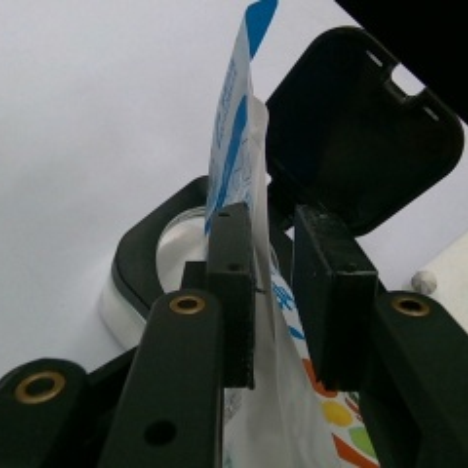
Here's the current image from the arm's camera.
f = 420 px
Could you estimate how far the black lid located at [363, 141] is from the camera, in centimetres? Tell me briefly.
17.1 cm or so.
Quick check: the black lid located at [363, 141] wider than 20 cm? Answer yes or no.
no
